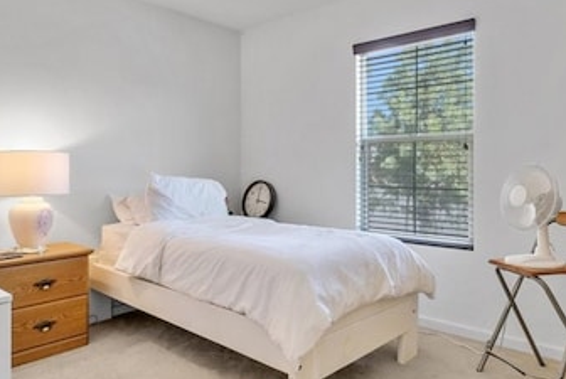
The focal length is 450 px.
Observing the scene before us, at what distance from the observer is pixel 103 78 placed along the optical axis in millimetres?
3426

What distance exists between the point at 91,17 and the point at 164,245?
73.5 inches

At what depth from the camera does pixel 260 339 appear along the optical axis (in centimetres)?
210

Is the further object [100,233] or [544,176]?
[100,233]

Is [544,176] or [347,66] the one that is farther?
[347,66]

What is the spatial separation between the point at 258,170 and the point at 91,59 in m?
1.71

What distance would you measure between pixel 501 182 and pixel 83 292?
8.96ft

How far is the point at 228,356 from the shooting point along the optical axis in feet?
9.02

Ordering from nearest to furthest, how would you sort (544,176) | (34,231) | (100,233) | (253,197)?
(544,176) → (34,231) → (100,233) → (253,197)

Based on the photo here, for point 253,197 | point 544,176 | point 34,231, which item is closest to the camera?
point 544,176

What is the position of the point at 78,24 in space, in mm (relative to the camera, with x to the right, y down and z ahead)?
(-1486, -1209, 3265)

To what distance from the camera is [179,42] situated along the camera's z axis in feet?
12.8

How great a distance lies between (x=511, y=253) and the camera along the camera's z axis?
110 inches

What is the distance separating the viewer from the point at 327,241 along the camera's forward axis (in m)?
2.42

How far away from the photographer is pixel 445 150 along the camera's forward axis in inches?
123

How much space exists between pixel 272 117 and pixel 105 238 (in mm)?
1776

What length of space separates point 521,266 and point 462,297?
38.7 inches

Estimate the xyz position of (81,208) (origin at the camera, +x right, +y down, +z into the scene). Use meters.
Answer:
(-1.47, 0.13, 3.35)

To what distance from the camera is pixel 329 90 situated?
3.69 metres

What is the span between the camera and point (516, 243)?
9.11ft

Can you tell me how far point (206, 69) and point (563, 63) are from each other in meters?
2.83

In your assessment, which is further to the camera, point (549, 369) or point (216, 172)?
point (216, 172)

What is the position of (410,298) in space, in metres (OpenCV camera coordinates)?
(0.73, 0.62, 2.62)
